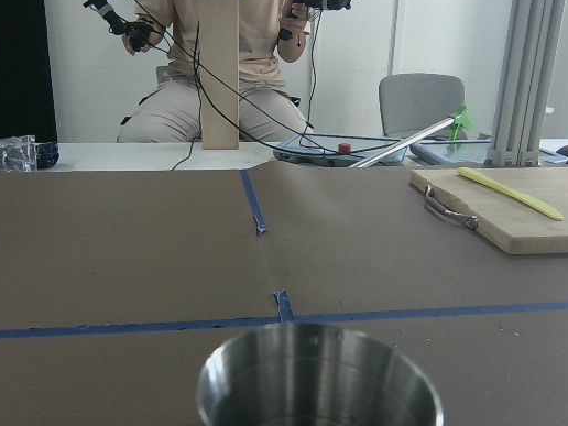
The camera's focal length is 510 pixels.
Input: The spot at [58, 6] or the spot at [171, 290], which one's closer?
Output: spot at [171, 290]
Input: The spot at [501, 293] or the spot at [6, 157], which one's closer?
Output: spot at [501, 293]
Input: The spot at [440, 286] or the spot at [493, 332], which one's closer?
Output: spot at [493, 332]
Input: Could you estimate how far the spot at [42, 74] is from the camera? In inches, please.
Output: 88.7
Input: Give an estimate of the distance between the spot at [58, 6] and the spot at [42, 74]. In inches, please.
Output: 12.5
